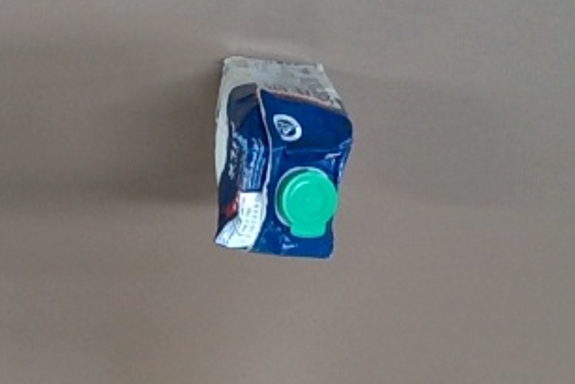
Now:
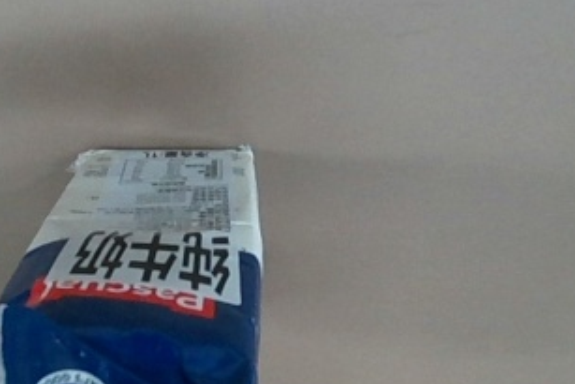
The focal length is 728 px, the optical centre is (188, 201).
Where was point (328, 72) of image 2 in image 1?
[371, 27]
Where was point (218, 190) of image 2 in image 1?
[312, 78]
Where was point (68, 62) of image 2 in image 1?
[227, 4]
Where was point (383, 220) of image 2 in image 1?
[390, 116]
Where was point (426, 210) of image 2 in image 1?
[415, 113]
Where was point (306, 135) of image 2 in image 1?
[354, 62]
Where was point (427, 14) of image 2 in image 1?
[430, 1]
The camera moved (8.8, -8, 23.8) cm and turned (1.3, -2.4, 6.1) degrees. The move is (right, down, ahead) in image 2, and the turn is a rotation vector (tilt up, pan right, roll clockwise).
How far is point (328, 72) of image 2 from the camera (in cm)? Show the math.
Match in image 1: (371, 27)
Lens distortion: small
With the camera's turn undone = (371, 27) rotated by (-1.3, 2.4, -6.1) degrees = (384, 22)
Shift in x = 384 - 328 = 56 px
Pixels from centre = 384 - 188 = 196 px
Depth = (focal length × move right - pixels from centre × move ahead) / shift = (728 × 8.8 - 196 × 23.8) / 56 = (6406.4 - 4664.8) / 56 = 1741.6 / 56 = 31.1 cm
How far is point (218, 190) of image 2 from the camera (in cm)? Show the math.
Match in image 1: (312, 78)
Lens distortion: small
With the camera's turn undone = (312, 78) rotated by (-1.3, 2.4, -6.1) degrees = (330, 80)
Shift in x = 330 - 218 = 112 px
Pixels from centre = 330 - 188 = 142 px
Depth = (focal length × move right - pixels from centre × move ahead) / shift = (728 × 8.8 - 142 × 23.8) / 112 = (6406.4 - 3379.6) / 112 = 3026.8 / 112 = 27.0 cm
